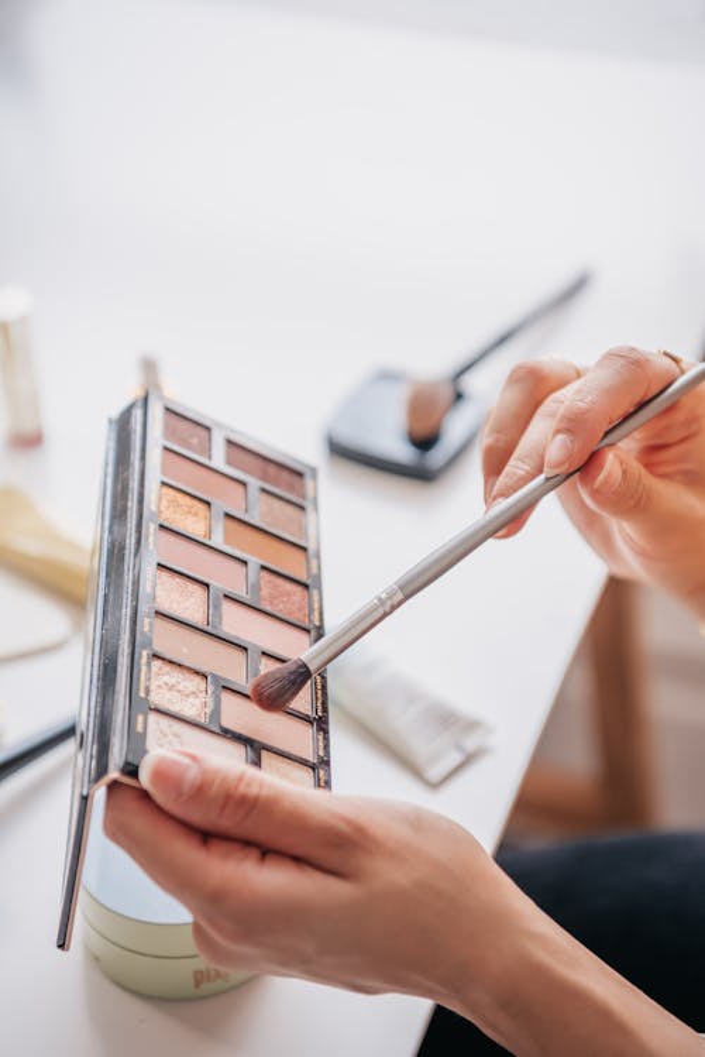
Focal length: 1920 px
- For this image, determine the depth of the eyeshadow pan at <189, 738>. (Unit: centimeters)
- Its depth is about 68.5 centimeters.
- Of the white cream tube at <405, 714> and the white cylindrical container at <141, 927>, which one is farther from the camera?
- I think the white cream tube.
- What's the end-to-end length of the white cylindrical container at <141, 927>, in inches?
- 2.7 inches.
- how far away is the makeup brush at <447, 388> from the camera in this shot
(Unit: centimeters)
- Estimated at 102.4 centimeters.
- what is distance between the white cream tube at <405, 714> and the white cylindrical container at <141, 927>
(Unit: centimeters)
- 17.5 centimeters or so.
